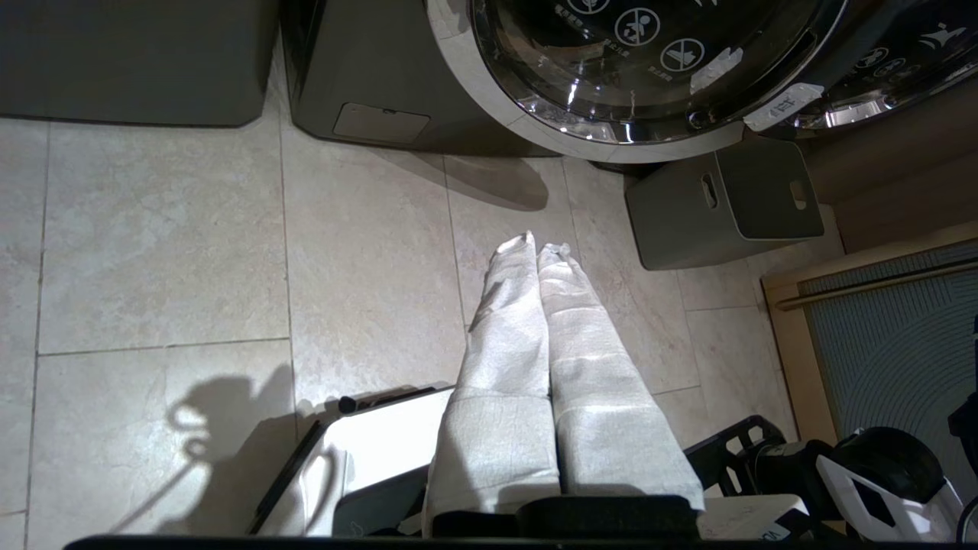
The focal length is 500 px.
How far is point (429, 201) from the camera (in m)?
1.086
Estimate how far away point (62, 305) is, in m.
0.741
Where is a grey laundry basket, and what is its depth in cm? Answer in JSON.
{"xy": [714, 208], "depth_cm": 112.6}
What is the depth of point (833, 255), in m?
1.782
